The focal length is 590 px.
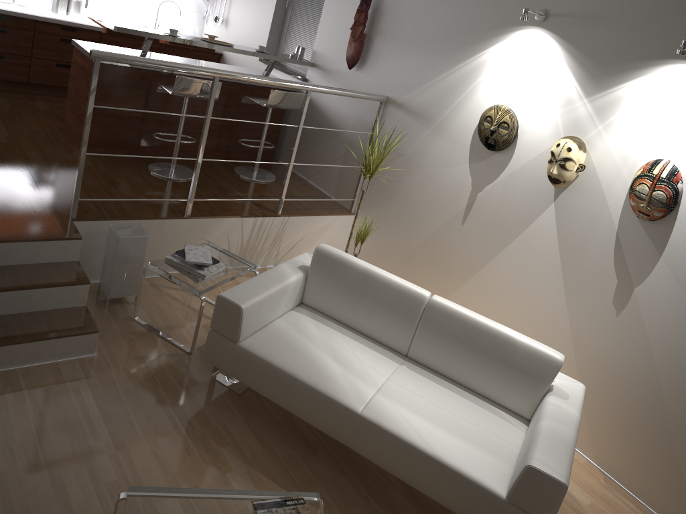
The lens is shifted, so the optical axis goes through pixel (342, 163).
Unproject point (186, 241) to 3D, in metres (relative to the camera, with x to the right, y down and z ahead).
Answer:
(-1.10, 0.55, 4.14)

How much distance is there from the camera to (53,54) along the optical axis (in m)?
5.94

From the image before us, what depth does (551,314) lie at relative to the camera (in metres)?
3.61

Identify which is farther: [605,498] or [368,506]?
[605,498]

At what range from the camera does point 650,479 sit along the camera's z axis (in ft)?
10.3

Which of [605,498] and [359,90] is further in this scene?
[359,90]

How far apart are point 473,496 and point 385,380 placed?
663 millimetres

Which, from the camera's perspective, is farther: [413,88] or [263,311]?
[413,88]

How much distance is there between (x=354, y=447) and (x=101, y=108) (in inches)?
132

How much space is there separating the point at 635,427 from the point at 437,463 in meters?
1.38

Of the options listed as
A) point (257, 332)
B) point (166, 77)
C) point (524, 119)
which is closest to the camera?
point (257, 332)

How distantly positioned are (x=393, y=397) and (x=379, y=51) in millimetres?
2928

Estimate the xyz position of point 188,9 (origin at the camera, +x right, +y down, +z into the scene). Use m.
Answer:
(-1.91, -1.91, 7.24)

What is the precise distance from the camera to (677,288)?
3.07m

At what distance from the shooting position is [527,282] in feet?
12.3

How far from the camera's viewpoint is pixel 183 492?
2.18 m

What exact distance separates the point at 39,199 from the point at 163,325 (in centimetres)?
114

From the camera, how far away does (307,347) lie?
9.92 ft

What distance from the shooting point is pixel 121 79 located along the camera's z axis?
4.74m

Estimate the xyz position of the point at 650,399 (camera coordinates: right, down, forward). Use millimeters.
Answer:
(1648, 1268, 3148)

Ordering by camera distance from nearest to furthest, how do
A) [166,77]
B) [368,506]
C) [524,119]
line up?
[368,506] → [524,119] → [166,77]

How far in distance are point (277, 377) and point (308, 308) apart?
2.07 feet

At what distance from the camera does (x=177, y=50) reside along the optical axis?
670cm
